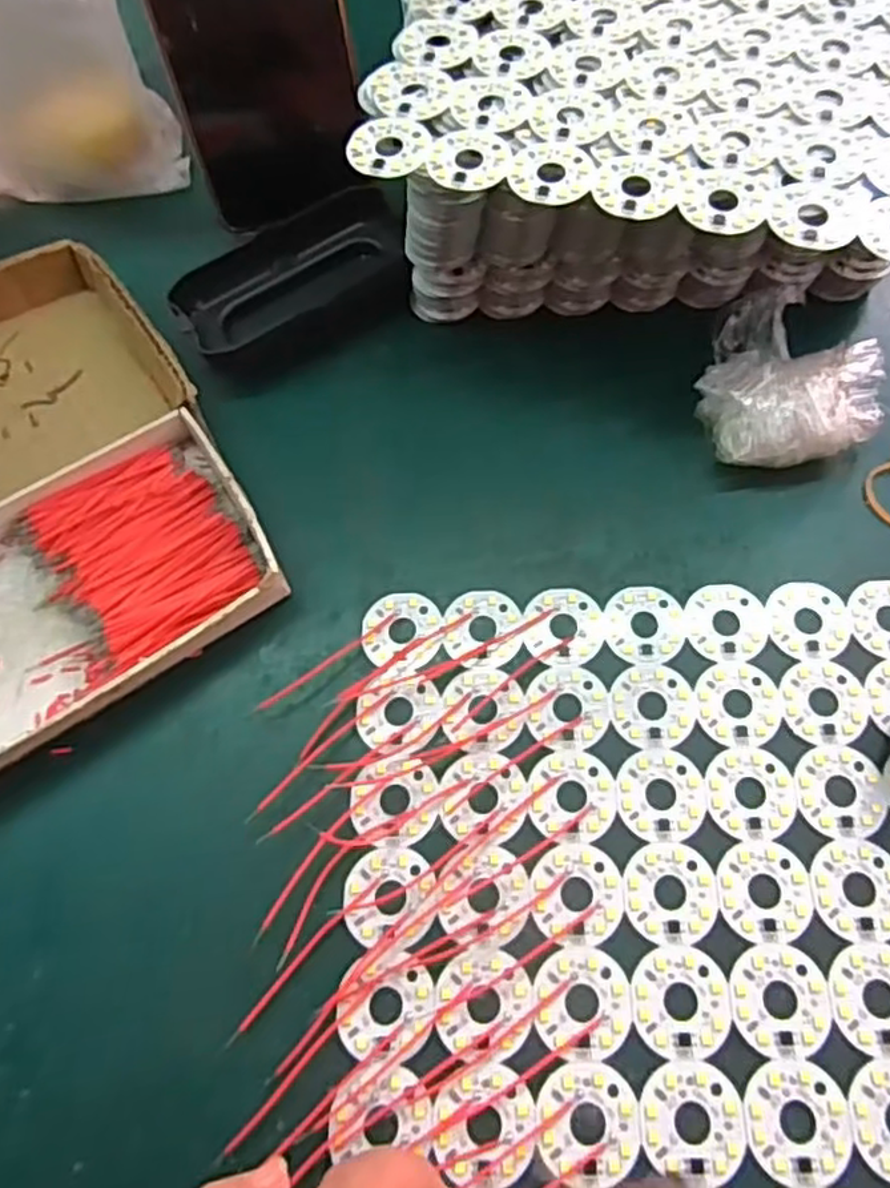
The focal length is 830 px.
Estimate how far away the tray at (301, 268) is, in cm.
38.8
